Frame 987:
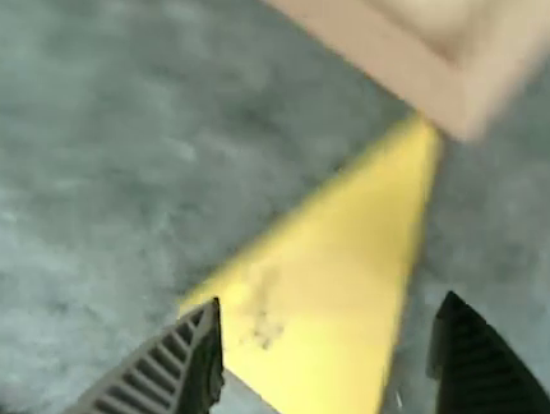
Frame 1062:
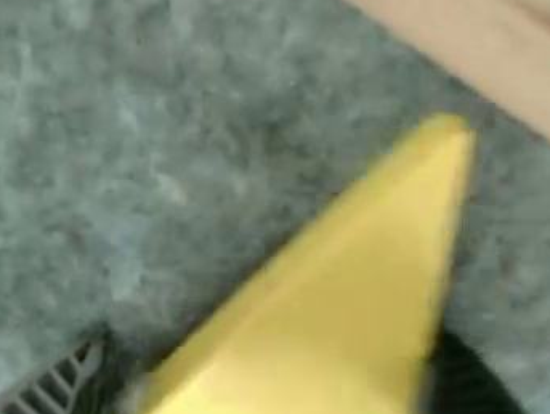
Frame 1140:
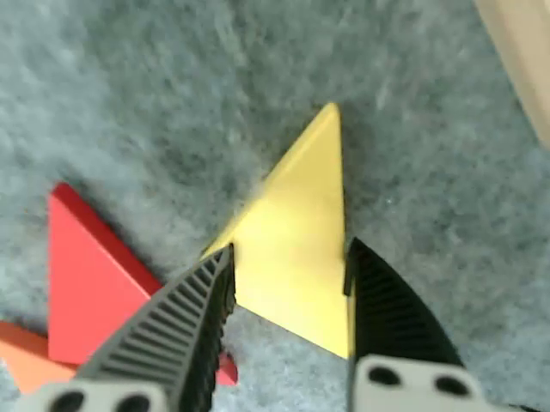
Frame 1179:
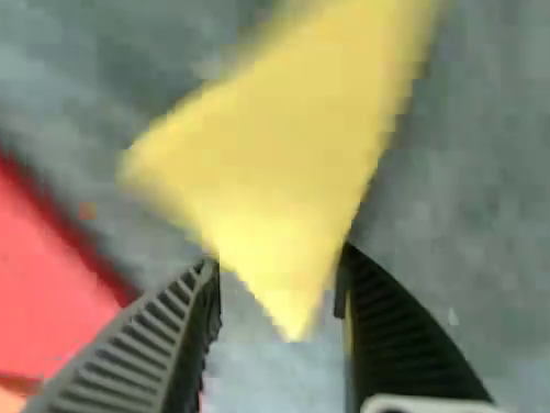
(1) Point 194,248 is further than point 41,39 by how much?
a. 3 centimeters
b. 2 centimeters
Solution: a
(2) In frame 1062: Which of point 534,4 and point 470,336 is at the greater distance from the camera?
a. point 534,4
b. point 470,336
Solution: b
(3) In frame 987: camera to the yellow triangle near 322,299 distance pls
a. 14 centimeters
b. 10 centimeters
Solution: a
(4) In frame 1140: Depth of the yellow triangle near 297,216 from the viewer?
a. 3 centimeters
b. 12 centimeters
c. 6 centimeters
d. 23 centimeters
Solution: b
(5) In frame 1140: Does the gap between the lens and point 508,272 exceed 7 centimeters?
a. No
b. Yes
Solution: b
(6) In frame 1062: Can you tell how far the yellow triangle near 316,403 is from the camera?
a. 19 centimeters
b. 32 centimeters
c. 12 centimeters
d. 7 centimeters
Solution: c
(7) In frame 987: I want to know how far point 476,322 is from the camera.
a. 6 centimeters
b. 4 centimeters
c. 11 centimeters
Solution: c
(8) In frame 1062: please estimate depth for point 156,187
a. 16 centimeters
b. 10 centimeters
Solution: b
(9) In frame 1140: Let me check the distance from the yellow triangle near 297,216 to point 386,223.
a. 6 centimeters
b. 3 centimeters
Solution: b
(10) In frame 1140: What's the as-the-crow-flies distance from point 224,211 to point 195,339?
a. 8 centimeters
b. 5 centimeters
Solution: b
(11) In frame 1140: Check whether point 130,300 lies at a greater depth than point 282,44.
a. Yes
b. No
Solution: a
